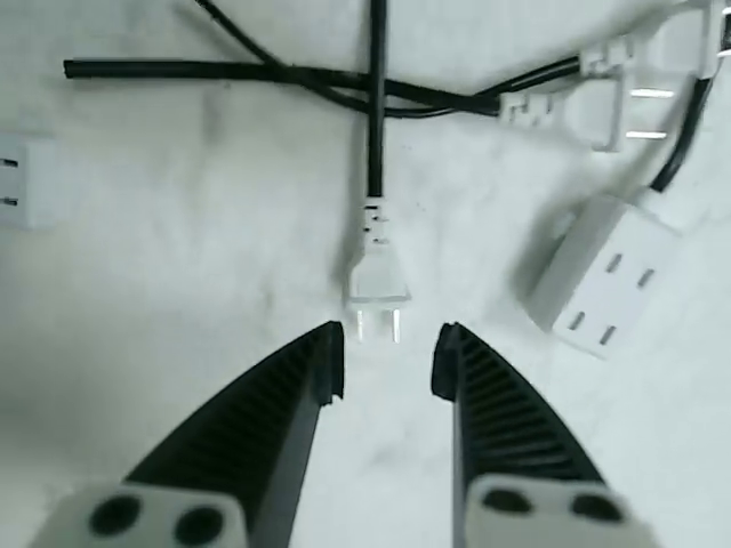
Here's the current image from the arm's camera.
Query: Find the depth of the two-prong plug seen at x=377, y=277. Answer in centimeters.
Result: 17.7
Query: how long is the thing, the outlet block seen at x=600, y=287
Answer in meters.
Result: 0.045
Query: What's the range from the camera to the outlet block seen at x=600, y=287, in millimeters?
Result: 163
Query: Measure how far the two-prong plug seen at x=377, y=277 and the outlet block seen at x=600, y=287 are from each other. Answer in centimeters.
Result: 7.2
